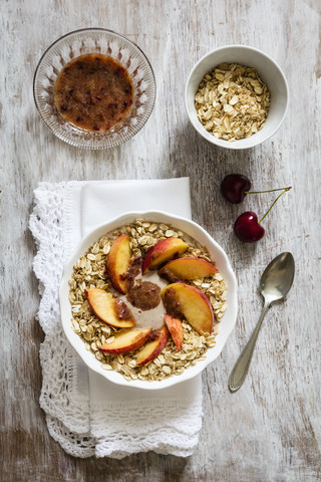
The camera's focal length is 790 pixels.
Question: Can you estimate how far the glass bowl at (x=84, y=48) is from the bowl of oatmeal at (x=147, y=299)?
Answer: Roughly 9.8 inches in a straight line.

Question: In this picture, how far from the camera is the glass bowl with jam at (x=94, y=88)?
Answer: Maybe 29.0 inches.

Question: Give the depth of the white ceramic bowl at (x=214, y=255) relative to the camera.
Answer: Estimated at 27.6 inches.

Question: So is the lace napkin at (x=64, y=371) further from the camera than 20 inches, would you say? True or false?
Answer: True.

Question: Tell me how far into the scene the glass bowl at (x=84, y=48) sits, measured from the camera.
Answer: 29.5 inches, roughly.

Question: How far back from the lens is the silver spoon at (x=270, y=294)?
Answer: Its depth is about 29.7 inches.

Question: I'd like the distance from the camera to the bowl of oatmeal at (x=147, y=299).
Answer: Around 27.2 inches.

